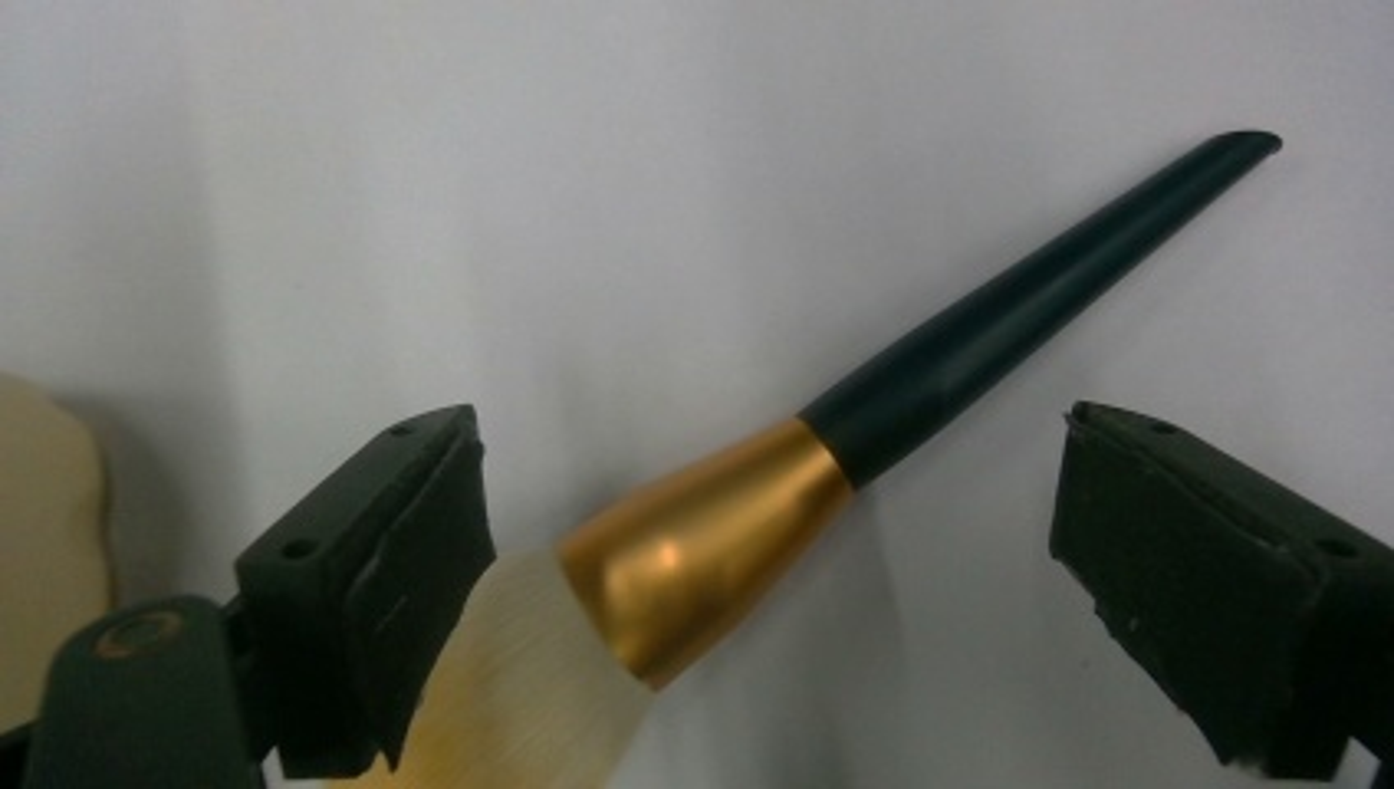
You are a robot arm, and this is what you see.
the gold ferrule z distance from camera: 112 mm
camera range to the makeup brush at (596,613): 110 mm
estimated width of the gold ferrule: 24 mm
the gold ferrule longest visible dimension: 45 mm
